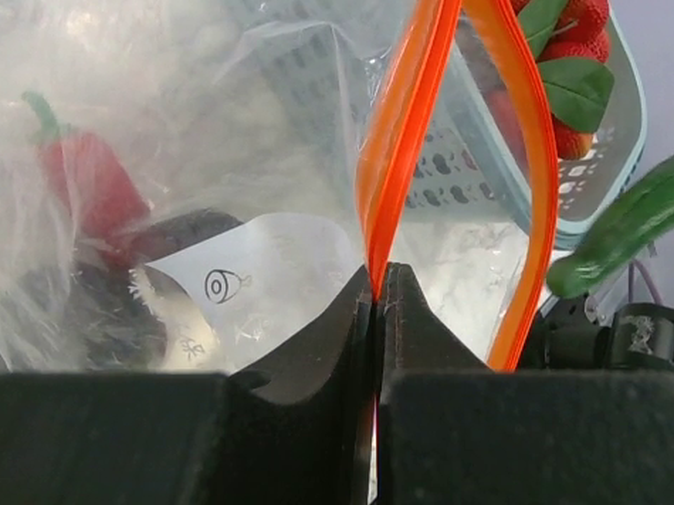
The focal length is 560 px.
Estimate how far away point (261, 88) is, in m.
0.379
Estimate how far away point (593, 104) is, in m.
0.321
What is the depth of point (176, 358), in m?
0.288
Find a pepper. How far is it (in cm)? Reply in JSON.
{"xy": [87, 178], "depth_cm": 29.6}
